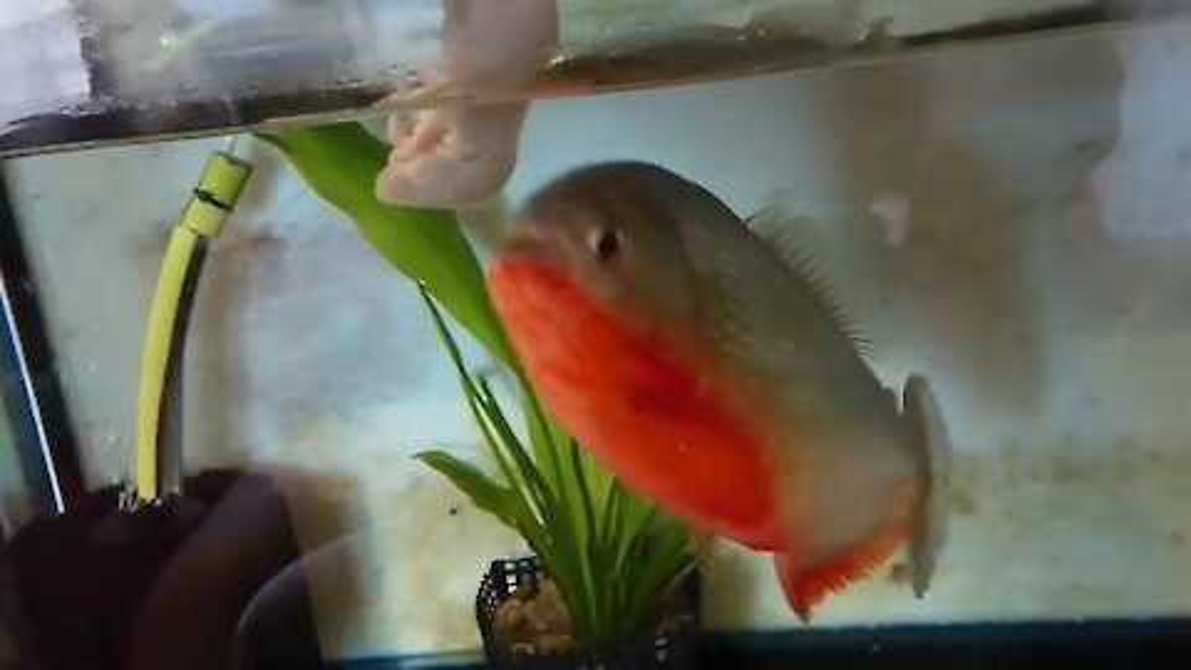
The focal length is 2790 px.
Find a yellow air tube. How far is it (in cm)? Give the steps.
Location: (174, 326)
Edge pixels: (140, 500), (217, 152)
Span in pixels = sqrt((217 - 140)**2 + (500 - 152)**2) = 356 px
Physical span ~ 12.6 cm
Distance from the camera = focal length * physical span / span in pixels = 2790 * 12.6 / 356 = 98.7 cm
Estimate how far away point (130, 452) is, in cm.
101.9
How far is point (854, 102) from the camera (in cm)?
94.4
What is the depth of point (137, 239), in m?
0.995
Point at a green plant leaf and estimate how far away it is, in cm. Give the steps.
Location: (539, 472)
Edge pixels: (321, 130), (643, 621)
Span in pixels = sqrt((643 - 321)**2 + (621 - 130)**2) = 587 px
Physical span ~ 19.8 cm
Distance from the camera = focal length * physical span / span in pixels = 2790 * 19.8 / 587 = 94.1 cm
